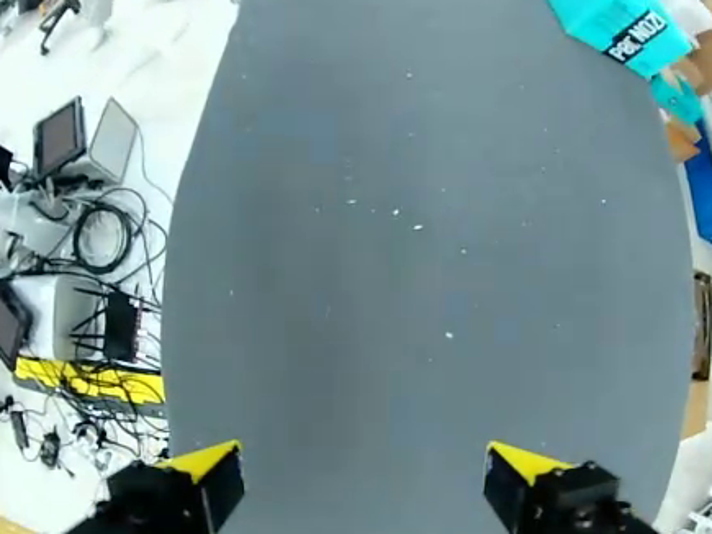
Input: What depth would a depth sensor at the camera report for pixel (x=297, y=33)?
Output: 32 cm
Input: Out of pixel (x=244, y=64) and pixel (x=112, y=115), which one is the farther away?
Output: pixel (x=112, y=115)
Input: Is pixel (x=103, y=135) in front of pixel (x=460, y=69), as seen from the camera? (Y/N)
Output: N
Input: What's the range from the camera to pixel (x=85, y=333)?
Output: 75 cm
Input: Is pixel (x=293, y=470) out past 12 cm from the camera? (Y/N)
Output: Y
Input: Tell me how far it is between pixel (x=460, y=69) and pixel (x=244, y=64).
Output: 23 cm
